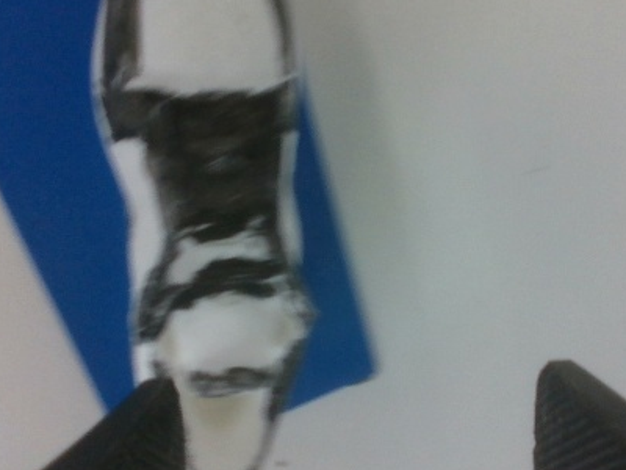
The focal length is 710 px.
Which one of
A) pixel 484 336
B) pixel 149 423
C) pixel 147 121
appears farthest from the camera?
pixel 484 336

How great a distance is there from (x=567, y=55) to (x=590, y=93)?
0.019 m

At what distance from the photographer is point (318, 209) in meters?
0.251

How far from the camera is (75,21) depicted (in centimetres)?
20.8

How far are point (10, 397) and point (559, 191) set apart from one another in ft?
0.704

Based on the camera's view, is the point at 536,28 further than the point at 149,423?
Yes

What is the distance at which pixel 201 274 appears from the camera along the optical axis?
0.192 meters

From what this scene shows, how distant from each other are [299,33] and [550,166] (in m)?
0.111

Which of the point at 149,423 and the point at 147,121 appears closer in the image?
the point at 149,423

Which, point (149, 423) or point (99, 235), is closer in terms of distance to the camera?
point (149, 423)

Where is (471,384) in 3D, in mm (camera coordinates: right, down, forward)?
(68, 64, 301)

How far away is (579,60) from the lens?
0.840ft

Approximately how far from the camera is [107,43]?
0.183m

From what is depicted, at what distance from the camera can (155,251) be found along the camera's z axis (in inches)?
7.63

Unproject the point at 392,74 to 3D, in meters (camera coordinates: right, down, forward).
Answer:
(0.027, -0.054, 0.239)

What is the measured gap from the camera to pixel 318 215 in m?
0.252

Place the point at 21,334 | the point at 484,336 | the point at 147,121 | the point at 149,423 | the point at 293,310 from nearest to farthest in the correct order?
the point at 149,423, the point at 147,121, the point at 293,310, the point at 21,334, the point at 484,336

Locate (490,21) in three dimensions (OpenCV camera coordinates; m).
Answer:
(0.060, -0.073, 0.241)

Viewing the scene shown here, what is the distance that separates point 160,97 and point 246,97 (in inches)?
0.84

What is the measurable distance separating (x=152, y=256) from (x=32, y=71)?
0.066m

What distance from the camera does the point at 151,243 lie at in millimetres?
195

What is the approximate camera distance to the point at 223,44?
0.584 feet

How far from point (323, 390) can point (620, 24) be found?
0.580ft
